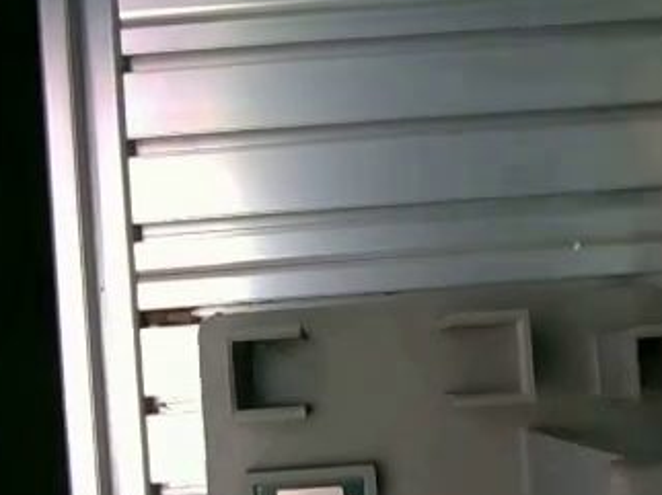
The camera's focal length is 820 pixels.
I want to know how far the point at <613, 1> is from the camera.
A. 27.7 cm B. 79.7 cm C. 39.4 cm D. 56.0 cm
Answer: C
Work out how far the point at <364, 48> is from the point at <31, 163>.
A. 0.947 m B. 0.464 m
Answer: A
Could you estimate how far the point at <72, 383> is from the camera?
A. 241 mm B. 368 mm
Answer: B
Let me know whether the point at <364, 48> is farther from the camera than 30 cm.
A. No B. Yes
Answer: B
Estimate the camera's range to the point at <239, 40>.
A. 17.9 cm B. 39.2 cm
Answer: B
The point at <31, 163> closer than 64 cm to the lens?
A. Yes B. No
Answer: B
